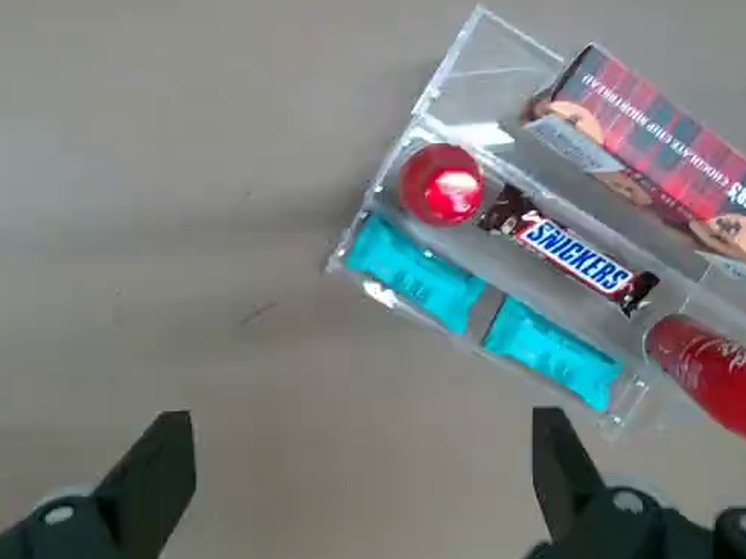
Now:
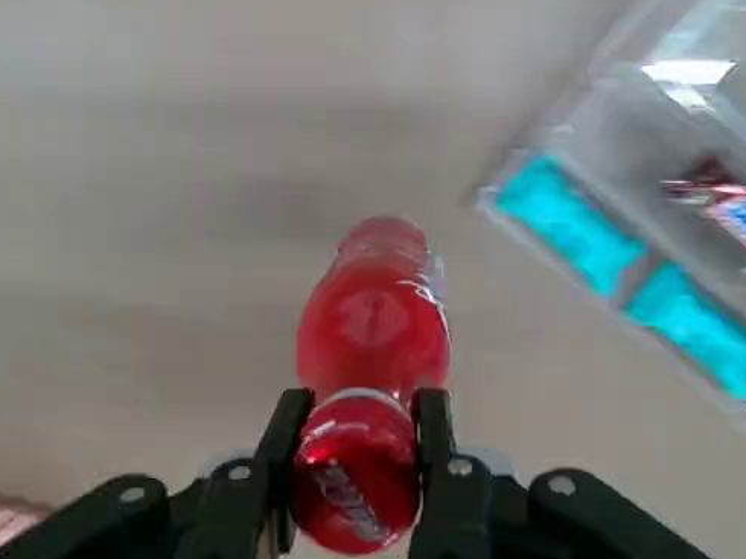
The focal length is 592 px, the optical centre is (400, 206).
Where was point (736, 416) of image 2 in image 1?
[599, 426]
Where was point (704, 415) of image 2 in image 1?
hidden
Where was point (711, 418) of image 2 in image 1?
hidden
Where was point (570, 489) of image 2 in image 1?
on the gripper
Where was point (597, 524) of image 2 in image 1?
on the gripper
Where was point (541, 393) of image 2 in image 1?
[419, 440]
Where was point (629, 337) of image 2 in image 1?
[487, 369]
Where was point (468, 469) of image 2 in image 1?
on the gripper
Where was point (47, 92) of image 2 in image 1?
out of view
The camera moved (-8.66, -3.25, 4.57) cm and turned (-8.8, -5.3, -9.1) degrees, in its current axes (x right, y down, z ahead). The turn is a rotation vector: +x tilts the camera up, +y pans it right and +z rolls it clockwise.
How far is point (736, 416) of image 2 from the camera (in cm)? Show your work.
In image 1: (599, 426)
Lens distortion: small
With the camera's turn undone = (599, 426) rotated by (8.8, 5.3, 9.1) degrees = (620, 365)
Disparity in x = 620 - 736 = -116 px
Pixels from centre = 620 - 400 = 220 px
Depth = (focal length × move right - pixels from centre × move ahead) / disparity = (592 × (-8.66) - 220 × 4.57) / (-116) = (-5126.72 - 1005.4) / (-116) = -6132.12 / (-116) = 52.9 cm
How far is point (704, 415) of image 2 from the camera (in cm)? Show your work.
In image 1: hidden, so can't triangulate
Depth by eye ≈ 52.4 cm
